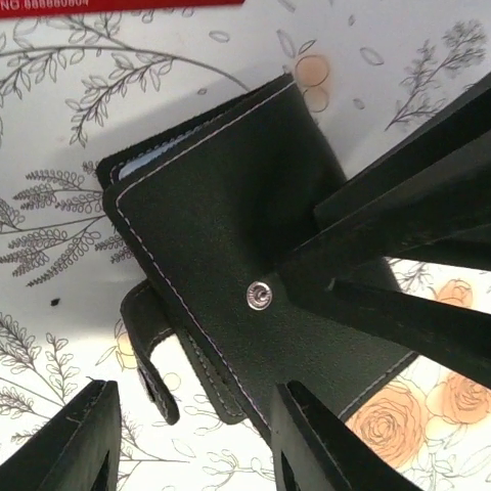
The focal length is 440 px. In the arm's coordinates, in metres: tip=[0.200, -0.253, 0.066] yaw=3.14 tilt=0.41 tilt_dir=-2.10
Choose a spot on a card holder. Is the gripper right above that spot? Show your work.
Card holder: at (208, 210)
Going straight down, the gripper lands at: (162, 333)
Offset right in the picture ≈ 0.013 m
Offset up in the picture ≈ 0.041 m
Picture right, in the arm's axes = (cos(yaw), sin(yaw)) = (cos(3.14), sin(3.14)) = (-1.000, 0.002)
Picture up, in the arm's axes = (-sin(yaw), cos(yaw)) = (-0.002, -1.000)
Move = offset right * picture right + offset up * picture up = 0.013 * (-1.000, 0.002) + 0.041 * (-0.002, -1.000) = (-0.013, -0.041) m
Target = tip + move = (0.200, -0.253) + (-0.013, -0.041) = (0.187, -0.294) m
Distance to move = sqrt((-0.013)^2 + (-0.041)^2) = 0.043 m
Lined up (within 0.02 m)? 0.043 >= 0.02, so no
